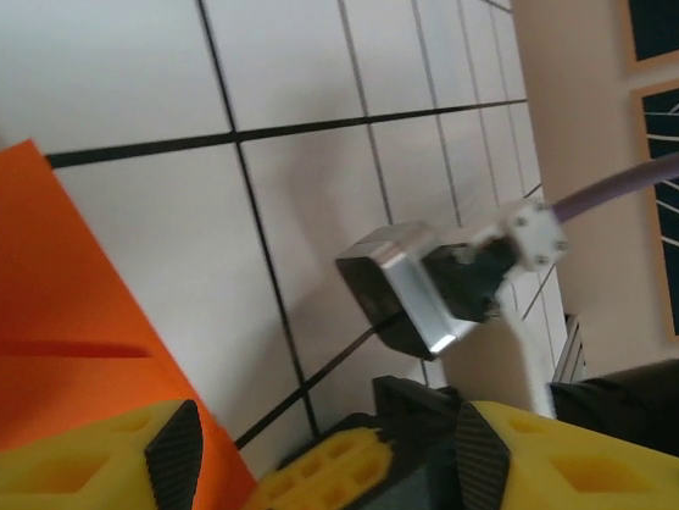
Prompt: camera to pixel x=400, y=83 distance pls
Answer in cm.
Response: Depth: 29.0cm.

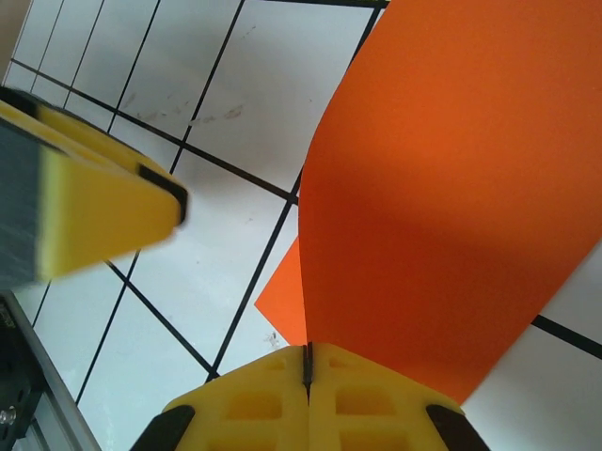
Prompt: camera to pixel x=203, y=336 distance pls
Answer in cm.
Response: Depth: 20.2cm.

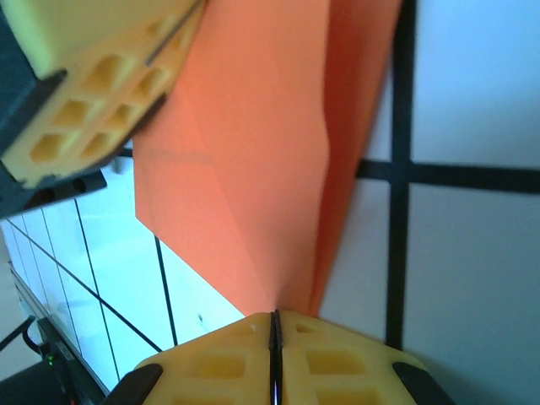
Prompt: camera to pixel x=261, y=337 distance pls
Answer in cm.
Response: Depth: 7.3cm.

